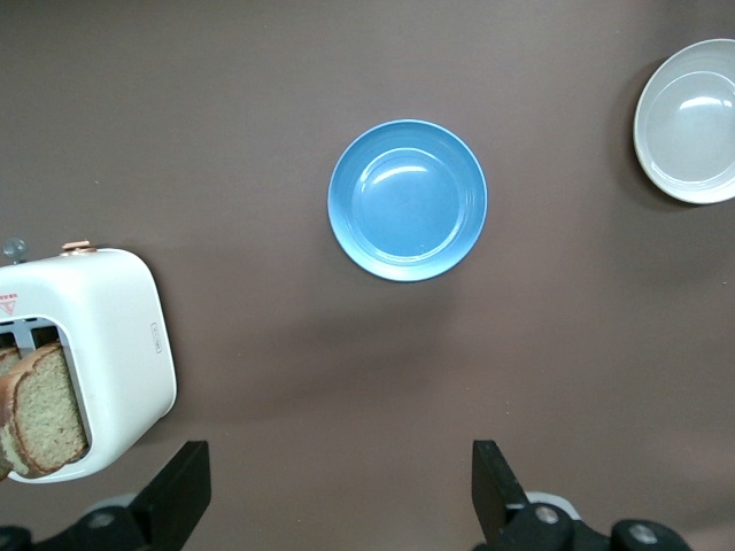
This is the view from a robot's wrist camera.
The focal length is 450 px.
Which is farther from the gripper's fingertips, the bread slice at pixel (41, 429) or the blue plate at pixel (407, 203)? The blue plate.
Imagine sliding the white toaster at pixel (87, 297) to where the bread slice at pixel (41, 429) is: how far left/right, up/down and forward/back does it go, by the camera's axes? 14 millimetres left, 116 millimetres down, 43 millimetres back.
